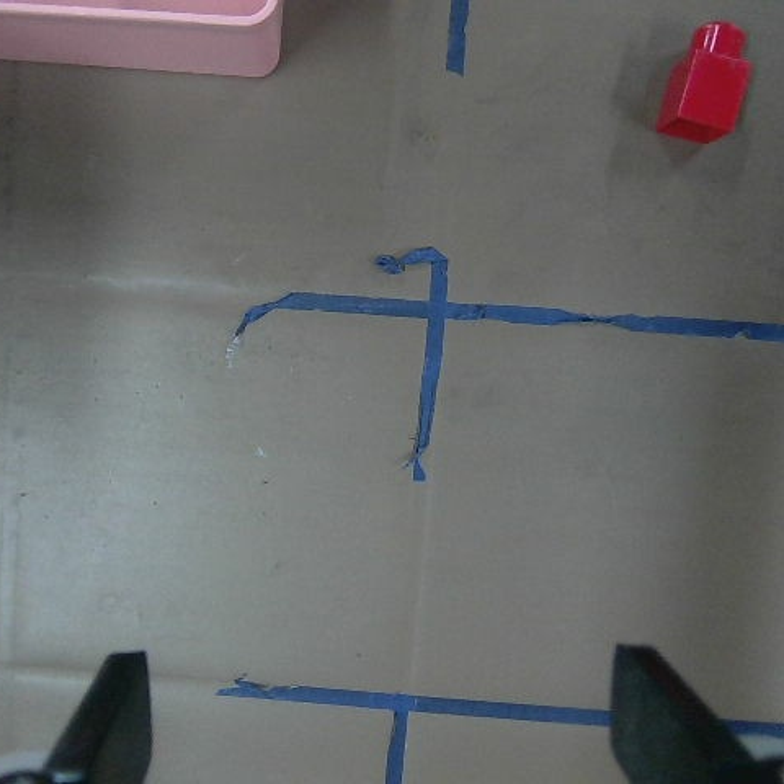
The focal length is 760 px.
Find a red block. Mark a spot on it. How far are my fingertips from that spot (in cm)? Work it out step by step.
Where the fingertips would meet: at (376, 667), depth ~ 16.0 cm
Red block: at (706, 89), depth ~ 39.6 cm
Forward = object depth - fingertip depth = 39.6 - 16.0 = 23.6 cm
Right of the fingertips ~ 19.1 cm
Down from the fingertips ~ -21.8 cm
Straight-line distance = sqrt(forward**2 + right**2 + down**2) = sqrt(23.6**2 + 19.1**2 + (-21.8)**2) = 37.4 cm
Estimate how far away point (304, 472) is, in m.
0.450
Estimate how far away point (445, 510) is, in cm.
45.0
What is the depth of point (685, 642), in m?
0.453
